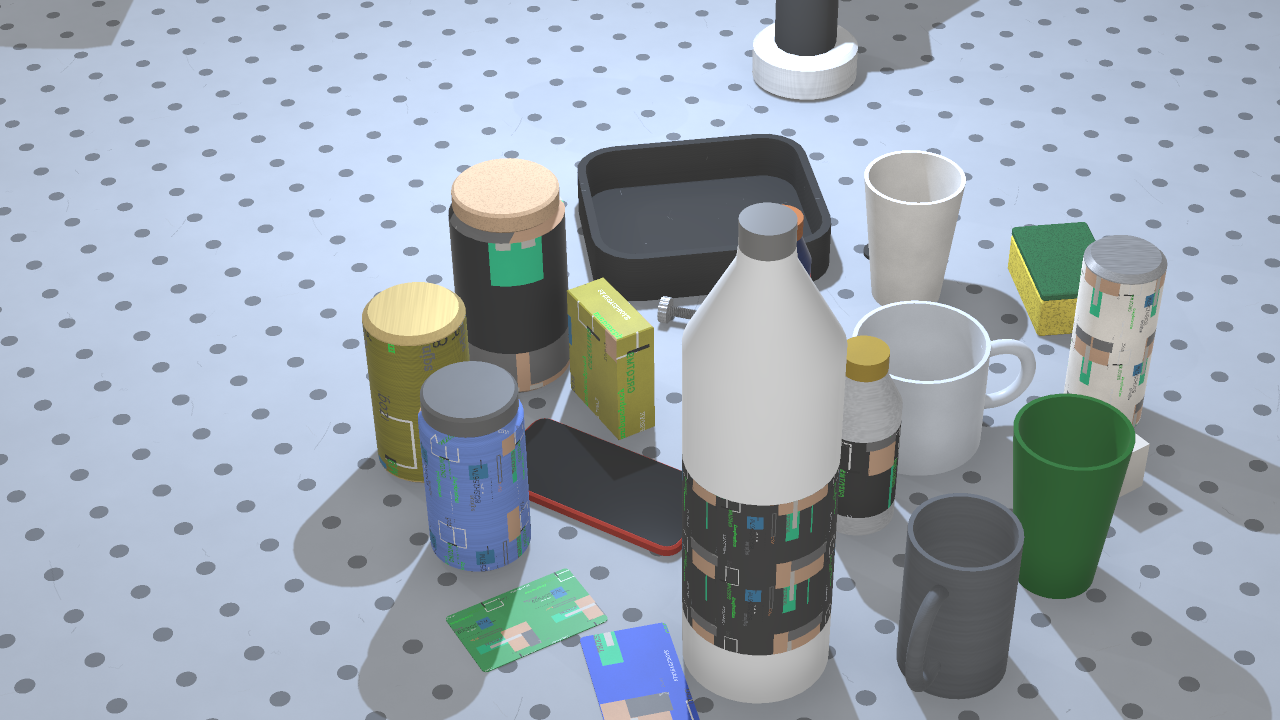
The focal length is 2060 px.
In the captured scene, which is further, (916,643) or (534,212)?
(534,212)

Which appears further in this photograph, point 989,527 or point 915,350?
point 915,350

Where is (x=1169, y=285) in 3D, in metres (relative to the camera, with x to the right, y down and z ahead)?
(0.393, -0.055, 1.525)

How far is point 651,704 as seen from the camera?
1.201 m

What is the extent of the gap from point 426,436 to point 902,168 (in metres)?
0.451

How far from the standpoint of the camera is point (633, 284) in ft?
4.951

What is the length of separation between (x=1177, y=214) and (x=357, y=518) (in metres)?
0.692

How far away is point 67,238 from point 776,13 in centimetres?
60.9

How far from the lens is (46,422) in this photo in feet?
4.645

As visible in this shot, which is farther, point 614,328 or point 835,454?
point 614,328

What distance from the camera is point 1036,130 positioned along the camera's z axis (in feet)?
5.576

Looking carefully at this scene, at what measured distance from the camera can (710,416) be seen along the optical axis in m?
1.084

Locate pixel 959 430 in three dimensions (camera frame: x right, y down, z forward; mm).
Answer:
(209, 46, 1345)

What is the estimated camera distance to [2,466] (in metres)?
1.380

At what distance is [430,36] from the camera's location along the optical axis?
1840 millimetres

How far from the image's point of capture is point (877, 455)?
127.5 centimetres

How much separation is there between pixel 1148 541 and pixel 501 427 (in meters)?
0.420
